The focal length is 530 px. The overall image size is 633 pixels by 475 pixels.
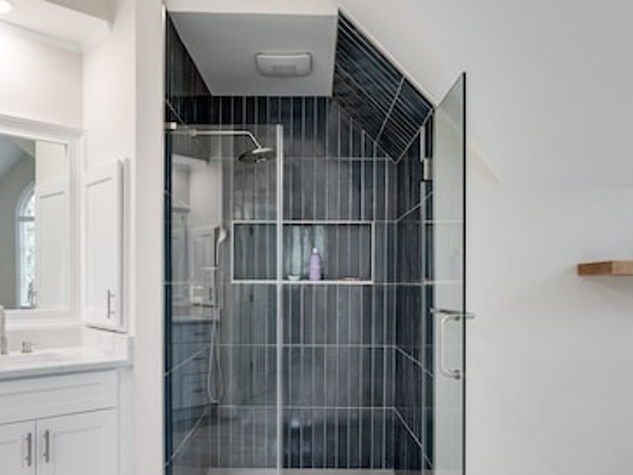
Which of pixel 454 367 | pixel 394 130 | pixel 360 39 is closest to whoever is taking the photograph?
pixel 454 367

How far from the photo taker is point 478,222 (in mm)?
2429

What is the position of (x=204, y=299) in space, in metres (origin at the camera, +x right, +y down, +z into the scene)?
(-0.57, 0.32, 2.63)

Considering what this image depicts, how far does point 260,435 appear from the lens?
2.64m

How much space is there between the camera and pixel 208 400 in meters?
2.65

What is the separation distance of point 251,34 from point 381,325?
6.39 ft

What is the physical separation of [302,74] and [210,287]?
1.36 meters

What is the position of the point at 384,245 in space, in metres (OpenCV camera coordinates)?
(0.44, 0.06, 3.56)

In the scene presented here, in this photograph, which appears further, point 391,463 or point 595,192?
point 391,463

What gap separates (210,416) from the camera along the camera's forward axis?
2.66m

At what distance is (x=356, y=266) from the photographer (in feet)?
11.7

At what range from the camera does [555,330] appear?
2.40m

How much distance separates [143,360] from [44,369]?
417 mm

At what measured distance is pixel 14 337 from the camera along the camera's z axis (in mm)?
2448

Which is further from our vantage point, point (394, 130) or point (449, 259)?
point (394, 130)

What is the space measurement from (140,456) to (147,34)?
74.5 inches

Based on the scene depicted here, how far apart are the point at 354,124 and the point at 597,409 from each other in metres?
2.16

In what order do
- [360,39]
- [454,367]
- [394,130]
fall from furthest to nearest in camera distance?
[394,130], [360,39], [454,367]

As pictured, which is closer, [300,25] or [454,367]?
[454,367]

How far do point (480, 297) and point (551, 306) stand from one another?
316mm

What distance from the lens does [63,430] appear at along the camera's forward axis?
82.4 inches

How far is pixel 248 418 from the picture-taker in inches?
104

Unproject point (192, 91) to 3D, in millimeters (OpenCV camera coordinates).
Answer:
(-702, -806, 3009)
